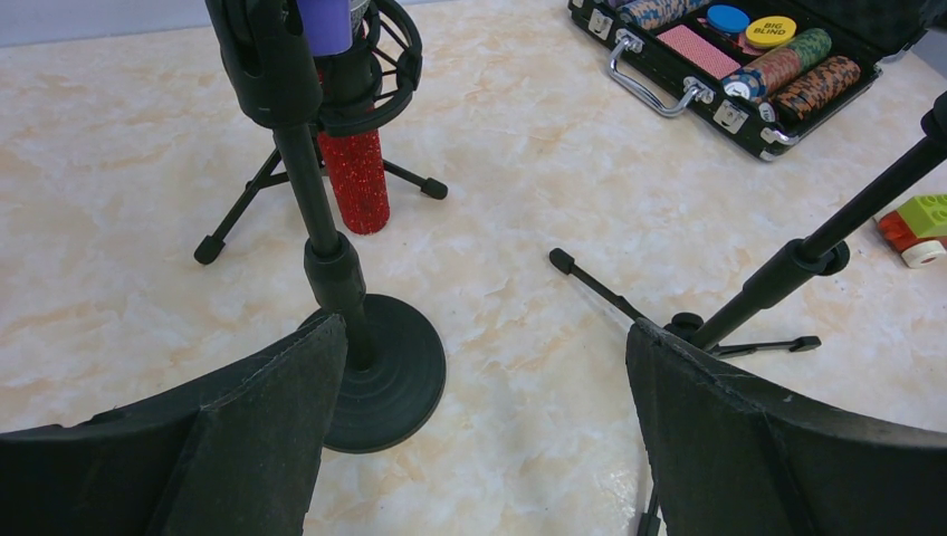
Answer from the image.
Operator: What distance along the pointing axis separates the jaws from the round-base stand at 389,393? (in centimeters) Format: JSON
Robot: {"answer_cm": 5.9}
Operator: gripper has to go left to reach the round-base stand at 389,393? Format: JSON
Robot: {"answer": true}
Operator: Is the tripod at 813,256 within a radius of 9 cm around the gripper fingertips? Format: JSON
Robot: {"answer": false}
